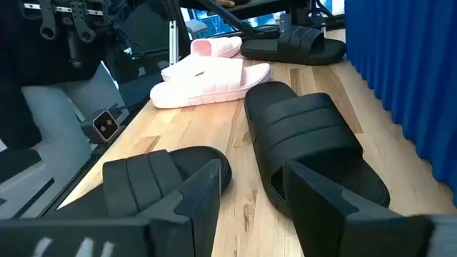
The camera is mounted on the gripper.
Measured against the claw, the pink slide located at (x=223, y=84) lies left.
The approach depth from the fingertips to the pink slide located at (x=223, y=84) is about 32.7 cm.
